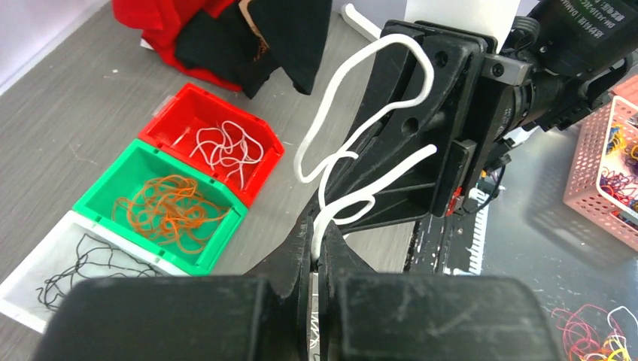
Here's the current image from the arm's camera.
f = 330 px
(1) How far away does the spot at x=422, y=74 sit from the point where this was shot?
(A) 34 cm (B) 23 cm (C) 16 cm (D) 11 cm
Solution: C
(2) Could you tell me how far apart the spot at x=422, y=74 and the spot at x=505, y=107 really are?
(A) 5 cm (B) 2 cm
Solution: A
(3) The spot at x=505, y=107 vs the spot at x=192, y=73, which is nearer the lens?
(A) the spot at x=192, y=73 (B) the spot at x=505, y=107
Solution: B
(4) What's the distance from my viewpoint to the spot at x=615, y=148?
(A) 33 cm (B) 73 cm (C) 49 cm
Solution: B
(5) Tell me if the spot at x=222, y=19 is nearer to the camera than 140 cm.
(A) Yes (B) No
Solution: A
